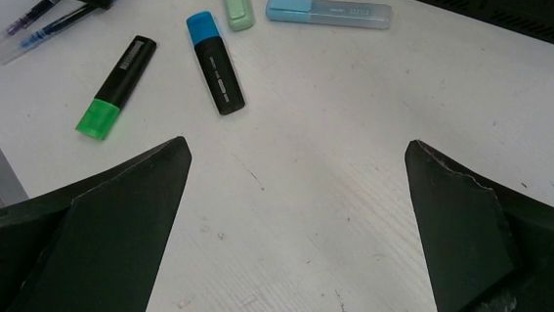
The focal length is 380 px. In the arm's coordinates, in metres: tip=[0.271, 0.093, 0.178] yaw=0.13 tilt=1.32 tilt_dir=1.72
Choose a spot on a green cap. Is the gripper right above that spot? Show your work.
Green cap: at (99, 119)
Going straight down, the gripper lands at: (325, 215)
Error right in the image: about -0.198 m
Error up in the image: about 0.081 m
Image right, in the arm's axes = (cos(yaw), sin(yaw)) = (cos(0.13), sin(0.13)) = (0.992, 0.130)
Image up, in the arm's axes = (-sin(yaw), cos(yaw)) = (-0.130, 0.992)
Move = error right * image right + error up * image up = -0.198 * (0.992, 0.130) + 0.081 * (-0.130, 0.992) = (-0.207, 0.055) m
New position = tip + move = (0.271, 0.093) + (-0.207, 0.055) = (0.064, 0.148) m
Length of the move = sqrt((-0.207)^2 + 0.055^2) = 0.214 m
Lined up (within 0.02 m)? 0.214 >= 0.02, so no
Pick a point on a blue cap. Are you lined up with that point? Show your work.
Blue cap: at (200, 24)
Going straight down, the gripper lands at: (325, 215)
Error right in the image: about -0.115 m
Error up in the image: about 0.172 m
Image right, in the arm's axes = (cos(yaw), sin(yaw)) = (cos(0.13), sin(0.13)) = (0.992, 0.130)
Image up, in the arm's axes = (-sin(yaw), cos(yaw)) = (-0.130, 0.992)
Move = error right * image right + error up * image up = -0.115 * (0.992, 0.130) + 0.172 * (-0.130, 0.992) = (-0.136, 0.156) m
New position = tip + move = (0.271, 0.093) + (-0.136, 0.156) = (0.135, 0.249) m
Length of the move = sqrt((-0.136)^2 + 0.156^2) = 0.207 m
Lined up (within 0.02 m)? 0.207 >= 0.02, so no
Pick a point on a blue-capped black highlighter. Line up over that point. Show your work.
Blue-capped black highlighter: at (211, 52)
Going straight down, the gripper lands at: (325, 215)
Error right in the image: about -0.101 m
Error up in the image: about 0.141 m
Image right, in the arm's axes = (cos(yaw), sin(yaw)) = (cos(0.13), sin(0.13)) = (0.992, 0.130)
Image up, in the arm's axes = (-sin(yaw), cos(yaw)) = (-0.130, 0.992)
Move = error right * image right + error up * image up = -0.101 * (0.992, 0.130) + 0.141 * (-0.130, 0.992) = (-0.119, 0.127) m
New position = tip + move = (0.271, 0.093) + (-0.119, 0.127) = (0.152, 0.220) m
Length of the move = sqrt((-0.119)^2 + 0.127^2) = 0.174 m
Lined up to begin with (within 0.02 m)? 0.174 >= 0.02, so no
